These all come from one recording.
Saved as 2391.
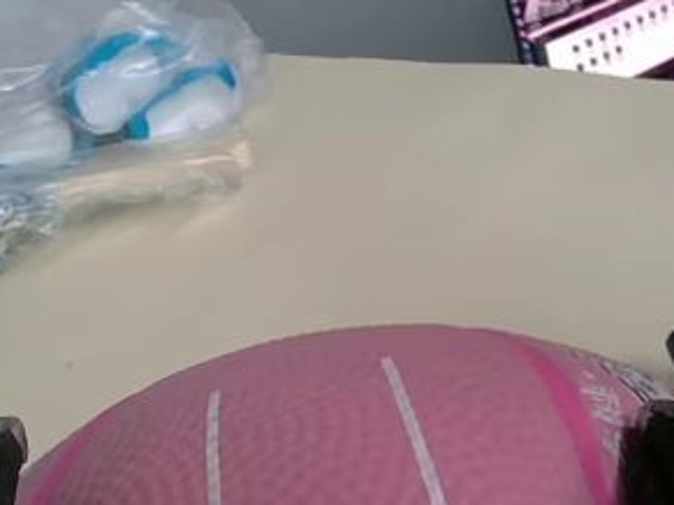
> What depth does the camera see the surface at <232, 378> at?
It's about 10.9 centimeters away.
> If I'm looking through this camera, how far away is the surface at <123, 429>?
It's roughly 10.4 centimeters from the lens.
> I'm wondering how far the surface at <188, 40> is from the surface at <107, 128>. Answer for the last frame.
I get 8.4 centimeters.
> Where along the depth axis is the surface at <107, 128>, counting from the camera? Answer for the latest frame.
58.9 centimeters.
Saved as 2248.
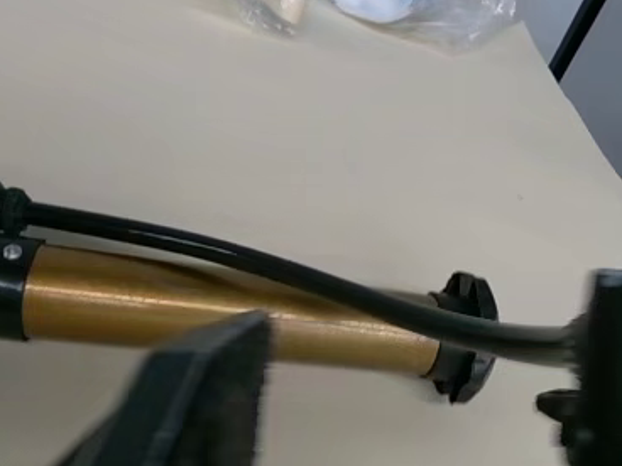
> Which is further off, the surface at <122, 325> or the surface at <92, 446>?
Farther: the surface at <122, 325>
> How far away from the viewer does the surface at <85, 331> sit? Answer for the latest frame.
Roughly 17.6 centimeters.
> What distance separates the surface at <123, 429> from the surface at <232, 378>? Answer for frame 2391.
Looks like 1.4 centimeters.
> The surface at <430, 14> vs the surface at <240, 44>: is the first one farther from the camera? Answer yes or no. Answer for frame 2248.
Yes.
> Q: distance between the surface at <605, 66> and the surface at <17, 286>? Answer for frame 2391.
Around 76.2 centimeters, point to point.
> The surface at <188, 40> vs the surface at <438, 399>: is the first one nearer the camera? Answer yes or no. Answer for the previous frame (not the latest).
No.
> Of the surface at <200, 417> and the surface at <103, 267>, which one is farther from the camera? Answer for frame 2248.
The surface at <103, 267>, it's more distant.
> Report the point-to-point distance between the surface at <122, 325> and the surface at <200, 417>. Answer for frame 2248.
I'd say 11.3 centimeters.
